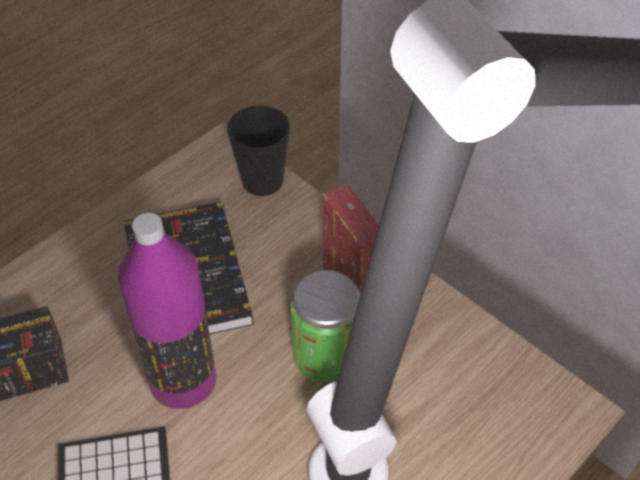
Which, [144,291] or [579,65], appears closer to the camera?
[579,65]

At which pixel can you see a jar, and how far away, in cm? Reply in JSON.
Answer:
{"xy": [322, 323], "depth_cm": 106.2}

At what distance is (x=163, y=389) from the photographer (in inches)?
43.65

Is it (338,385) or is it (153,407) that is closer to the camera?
(338,385)

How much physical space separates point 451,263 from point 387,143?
275 mm

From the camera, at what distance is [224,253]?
1.275m

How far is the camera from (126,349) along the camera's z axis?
1.199m

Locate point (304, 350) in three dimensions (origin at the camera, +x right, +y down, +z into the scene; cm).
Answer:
(-1.9, 13.7, 111.8)

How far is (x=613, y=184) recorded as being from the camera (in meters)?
1.344

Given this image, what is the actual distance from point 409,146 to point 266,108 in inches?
27.22

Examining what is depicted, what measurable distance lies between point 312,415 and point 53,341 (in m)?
0.357

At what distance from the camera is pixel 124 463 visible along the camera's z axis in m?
1.077

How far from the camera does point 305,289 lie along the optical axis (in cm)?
109.2

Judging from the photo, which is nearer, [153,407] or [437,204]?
[437,204]

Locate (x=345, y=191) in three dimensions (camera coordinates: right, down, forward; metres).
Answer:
(0.033, -0.062, 1.151)

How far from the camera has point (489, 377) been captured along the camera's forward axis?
3.841 ft

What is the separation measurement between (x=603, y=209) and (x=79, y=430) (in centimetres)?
83.5

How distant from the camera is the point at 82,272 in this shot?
128.1 centimetres
